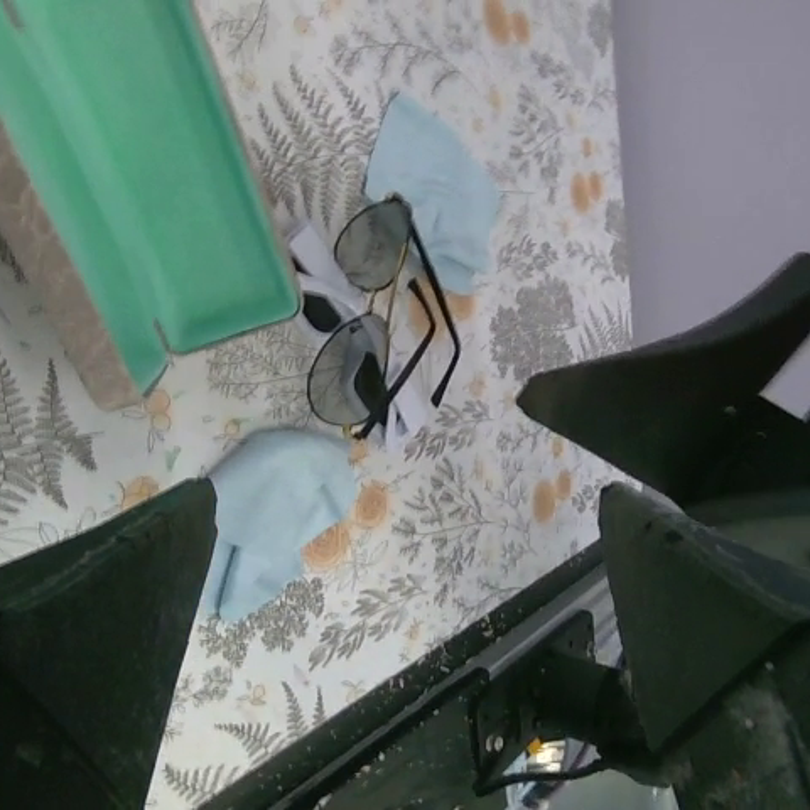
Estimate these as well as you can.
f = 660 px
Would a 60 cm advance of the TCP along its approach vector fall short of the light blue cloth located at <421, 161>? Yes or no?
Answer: no
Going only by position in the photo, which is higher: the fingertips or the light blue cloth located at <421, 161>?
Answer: the light blue cloth located at <421, 161>
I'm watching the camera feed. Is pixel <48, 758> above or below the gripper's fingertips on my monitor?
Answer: below
